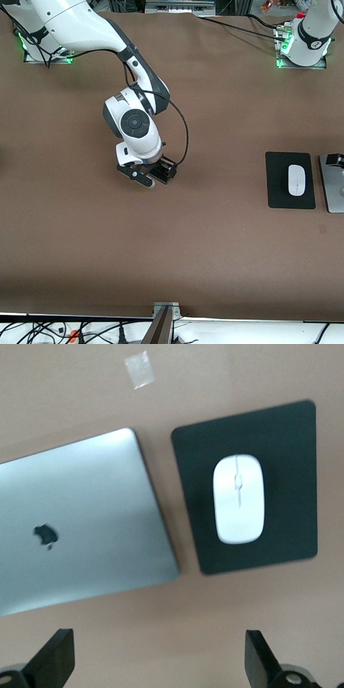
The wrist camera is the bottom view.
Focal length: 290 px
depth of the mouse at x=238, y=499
34.9 cm
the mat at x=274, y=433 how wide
16.2 cm
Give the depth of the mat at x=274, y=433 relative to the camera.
33.0 cm
